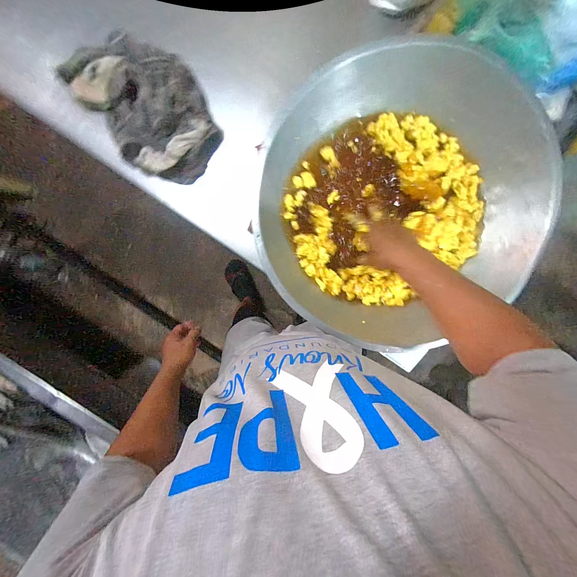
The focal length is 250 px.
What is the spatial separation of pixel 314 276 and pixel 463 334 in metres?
0.252

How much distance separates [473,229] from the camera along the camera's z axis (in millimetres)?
476

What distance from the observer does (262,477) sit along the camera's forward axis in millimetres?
180

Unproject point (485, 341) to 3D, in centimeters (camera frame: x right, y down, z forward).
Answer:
(26.0, 7.0, 33.0)

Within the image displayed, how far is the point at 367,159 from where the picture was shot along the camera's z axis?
0.463 meters

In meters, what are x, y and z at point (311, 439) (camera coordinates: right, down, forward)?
(0.020, 0.131, 0.218)

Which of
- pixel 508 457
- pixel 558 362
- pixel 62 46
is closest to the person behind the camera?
pixel 508 457

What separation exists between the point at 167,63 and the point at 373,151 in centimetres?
41.2

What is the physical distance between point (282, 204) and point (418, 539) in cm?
43.9

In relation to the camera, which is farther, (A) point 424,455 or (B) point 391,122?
(B) point 391,122

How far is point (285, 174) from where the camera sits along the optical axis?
0.440 meters

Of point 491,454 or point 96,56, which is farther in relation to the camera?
point 96,56

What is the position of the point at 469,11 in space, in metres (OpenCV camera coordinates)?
(0.273, -0.418, 0.377)

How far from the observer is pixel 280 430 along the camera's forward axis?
0.222m

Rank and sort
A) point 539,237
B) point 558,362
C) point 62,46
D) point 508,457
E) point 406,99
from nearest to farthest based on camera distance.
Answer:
1. point 508,457
2. point 558,362
3. point 539,237
4. point 406,99
5. point 62,46

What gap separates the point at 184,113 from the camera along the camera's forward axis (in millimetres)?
471

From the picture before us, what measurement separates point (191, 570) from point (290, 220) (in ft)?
1.439

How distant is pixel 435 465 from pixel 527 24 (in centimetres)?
58.7

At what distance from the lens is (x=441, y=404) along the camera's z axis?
0.247 metres

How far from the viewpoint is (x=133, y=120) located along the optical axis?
0.466 m

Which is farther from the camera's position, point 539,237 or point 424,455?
point 539,237

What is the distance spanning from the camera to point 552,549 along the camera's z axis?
0.133m

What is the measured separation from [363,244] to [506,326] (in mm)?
252
